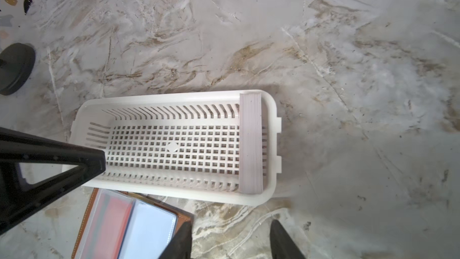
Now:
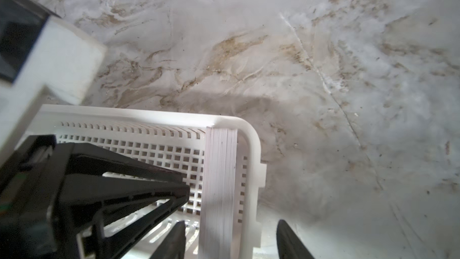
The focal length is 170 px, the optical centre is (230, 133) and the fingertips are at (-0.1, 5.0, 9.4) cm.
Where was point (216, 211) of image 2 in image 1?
[250, 144]
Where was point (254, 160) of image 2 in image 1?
[272, 116]
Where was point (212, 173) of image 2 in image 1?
[245, 120]
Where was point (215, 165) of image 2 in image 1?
[247, 115]
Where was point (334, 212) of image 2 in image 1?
[334, 159]
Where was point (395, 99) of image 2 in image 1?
[369, 76]
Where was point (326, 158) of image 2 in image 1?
[324, 121]
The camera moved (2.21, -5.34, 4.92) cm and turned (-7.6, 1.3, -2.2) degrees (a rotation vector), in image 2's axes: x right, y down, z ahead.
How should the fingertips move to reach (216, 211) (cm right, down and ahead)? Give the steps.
In image 1: (250, 144)
Lens distortion: small
Without the rotation = (250, 144) rotated by (7.6, -1.3, 2.2) degrees = (246, 122)
Shift in y = 122 − 211 = -89 px
Pixels from centre = 122 − 133 = -11 px
Depth = (focal length × move down − pixels from centre × move ahead) / shift = (170 × (-5.34) − (-11) × 4.92) / (-89) = (-907.8 − (-54.12)) / (-89) = -853.68 / (-89) = 9.6 cm
Right of the camera ≈ -0.8 cm
Down from the camera ≈ 4.1 cm
Offset = (right, down, depth) − fingertips = (-0.8, 4.1, 9.6) − (-0.1, 5.0, 9.4) = (-0.7, -0.9, 0.2) cm
Is that point where the fingertips would close? maybe
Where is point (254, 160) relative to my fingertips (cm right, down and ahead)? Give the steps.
In image 1: (272, 116)
Lens distortion: small
Without the rotation = (272, 116) rotated by (7.6, -1.3, 2.2) degrees = (270, 95)
Shift in y = 95 − 160 = -65 px
Pixels from centre = 95 − 133 = -38 px
Depth = (focal length × move down − pixels from centre × move ahead) / shift = (170 × (-5.34) − (-38) × 4.92) / (-65) = (-907.8 − (-186.96)) / (-65) = -720.84 / (-65) = 11.1 cm
Right of the camera ≈ 1.6 cm
Down from the camera ≈ 1.6 cm
Offset = (right, down, depth) − fingertips = (1.6, 1.6, 11.1) − (-0.1, 5.0, 9.4) = (1.7, -3.4, 1.7) cm
Is that point where the fingertips would close? no
